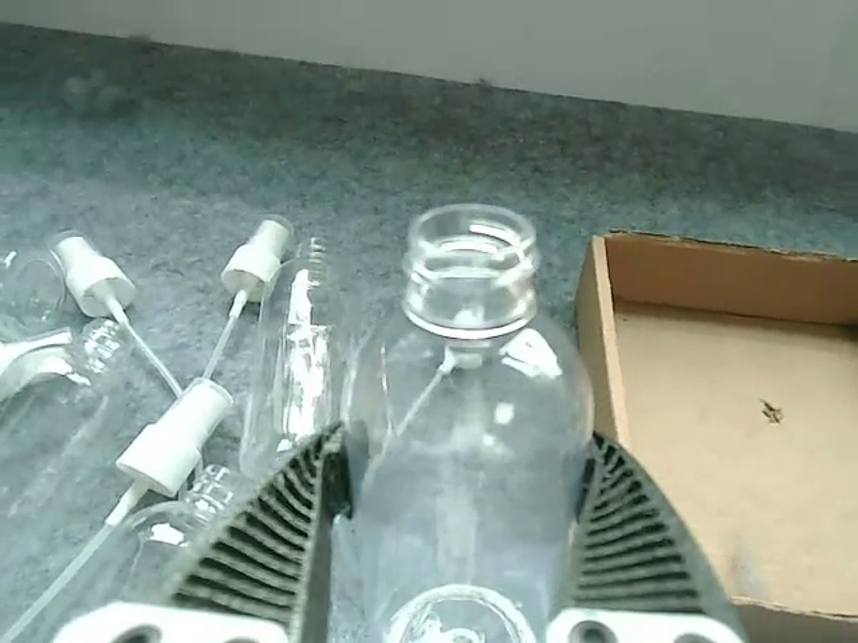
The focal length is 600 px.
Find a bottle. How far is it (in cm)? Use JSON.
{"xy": [296, 389], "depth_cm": 25.6}
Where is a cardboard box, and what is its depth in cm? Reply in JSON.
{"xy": [719, 347], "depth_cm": 28.6}
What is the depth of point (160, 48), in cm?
43.1
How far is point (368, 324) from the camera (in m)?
0.28
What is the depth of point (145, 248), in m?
0.30
